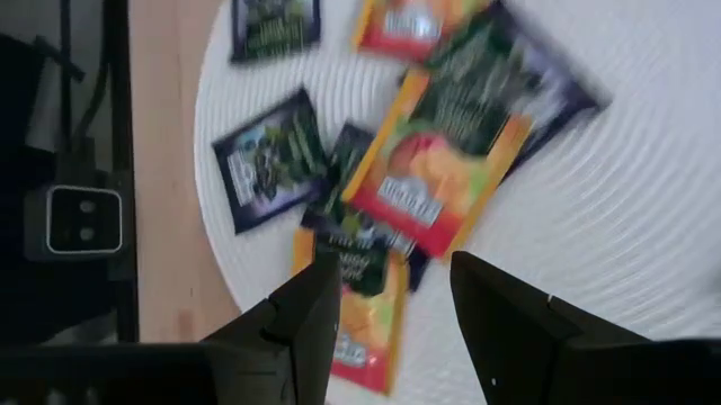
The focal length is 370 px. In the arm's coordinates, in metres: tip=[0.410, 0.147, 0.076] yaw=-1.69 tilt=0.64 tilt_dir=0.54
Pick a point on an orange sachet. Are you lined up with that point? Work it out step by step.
Orange sachet: pixel (434, 179)
Where the gripper would land, going straight down: (452, 261)
Offset right in the image ≈ -0.005 m
Offset up in the image ≈ 0.040 m
Image right, in the arm's axes = (cos(yaw), sin(yaw)) = (cos(-1.69), sin(-1.69)) = (-0.119, -0.993)
Image up, in the arm's axes = (-sin(yaw), cos(yaw)) = (0.993, -0.119)
Move = offset right × image right + offset up × image up = -0.005 × (-0.119, -0.993) + 0.040 × (0.993, -0.119) = (0.040, 0.000) m
Target = tip + move = (0.410, 0.147) + (0.040, 0.000) = (0.450, 0.147) m
Distance to move = √(0.040² + 0.000²) = 0.040 m
Lined up (within 0.02 m)? 0.040 ≥ 0.02, so no
